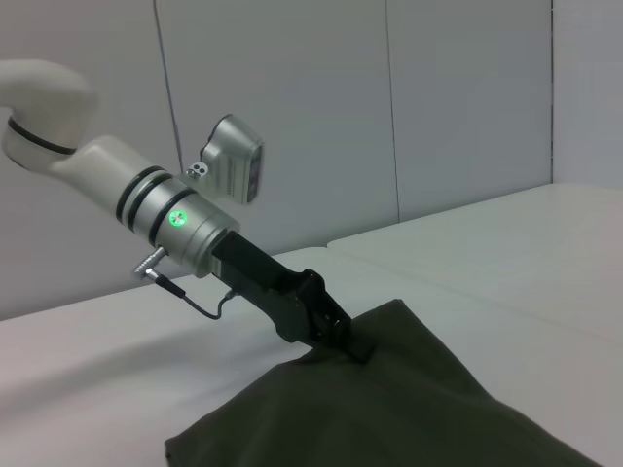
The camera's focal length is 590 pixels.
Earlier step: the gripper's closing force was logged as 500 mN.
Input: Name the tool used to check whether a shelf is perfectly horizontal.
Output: a spirit level
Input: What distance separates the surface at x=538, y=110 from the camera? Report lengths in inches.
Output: 47.8 inches
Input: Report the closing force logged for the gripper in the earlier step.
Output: 500 mN
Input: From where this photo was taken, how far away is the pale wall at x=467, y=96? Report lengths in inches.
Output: 44.2 inches
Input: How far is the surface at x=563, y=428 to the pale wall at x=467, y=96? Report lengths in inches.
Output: 32.0 inches
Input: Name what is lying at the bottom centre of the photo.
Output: a piece of fabric
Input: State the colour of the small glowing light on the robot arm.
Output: green
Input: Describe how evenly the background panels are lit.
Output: fairly evenly, with soft light
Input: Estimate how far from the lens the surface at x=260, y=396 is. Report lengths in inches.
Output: 18.0 inches
